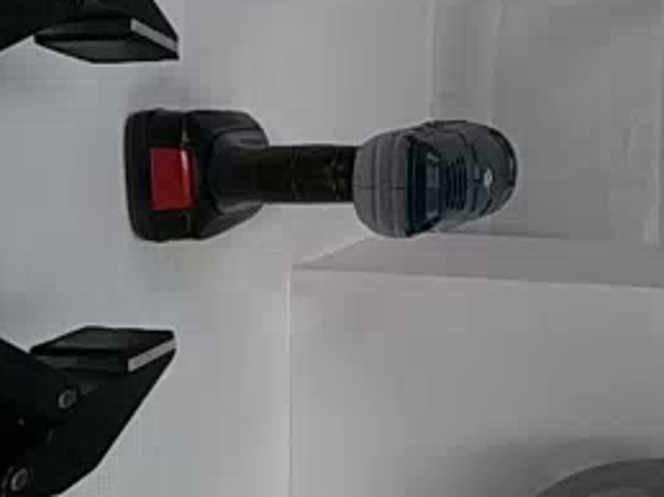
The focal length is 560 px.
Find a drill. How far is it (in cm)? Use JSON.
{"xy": [429, 178], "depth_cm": 20.9}
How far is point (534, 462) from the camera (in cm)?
40.7
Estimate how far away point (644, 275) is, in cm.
43.5
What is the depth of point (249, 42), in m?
0.369
